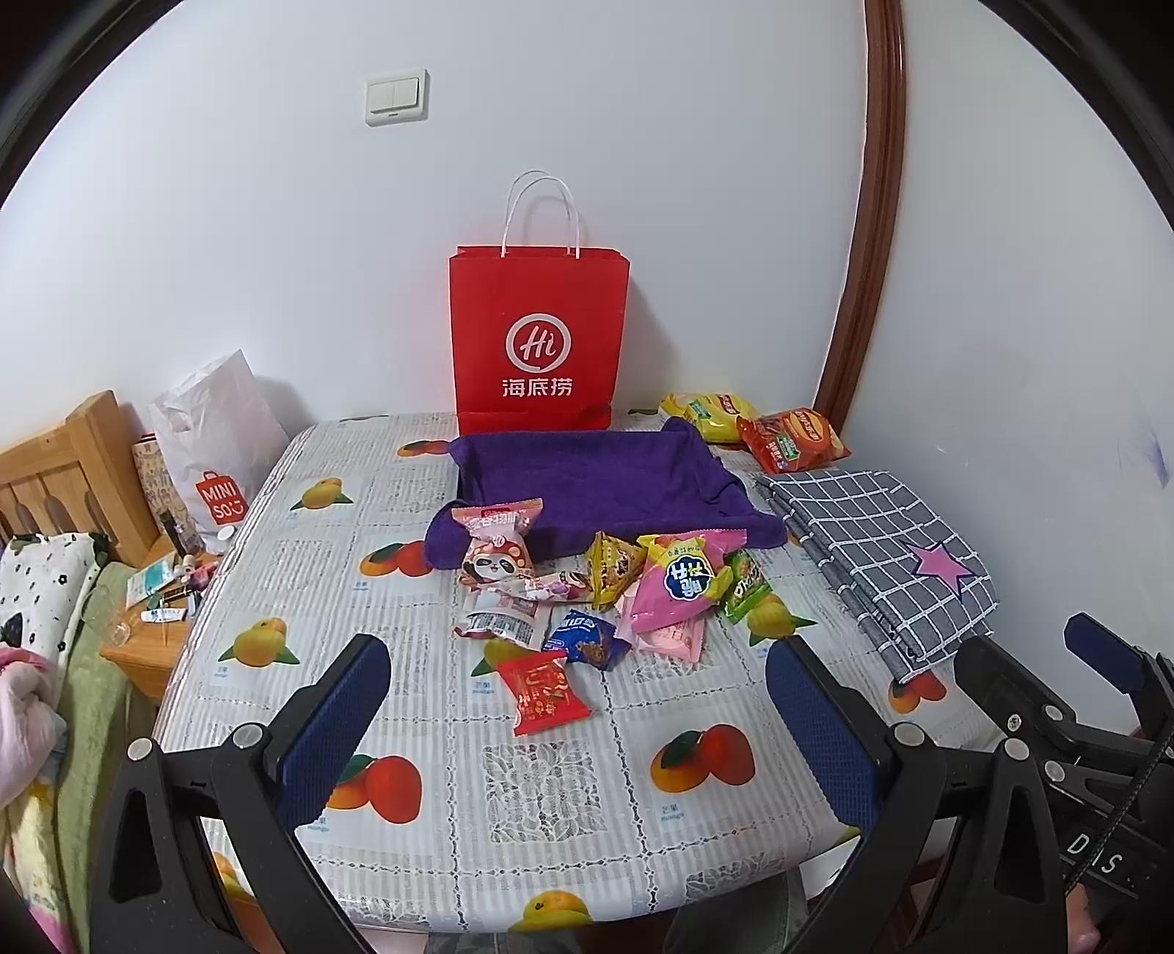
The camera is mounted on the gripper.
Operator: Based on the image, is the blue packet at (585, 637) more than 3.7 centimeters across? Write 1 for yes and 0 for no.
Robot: 1
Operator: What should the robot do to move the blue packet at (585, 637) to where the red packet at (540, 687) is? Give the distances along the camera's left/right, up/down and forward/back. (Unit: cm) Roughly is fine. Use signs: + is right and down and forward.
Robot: [-3, +2, -5]
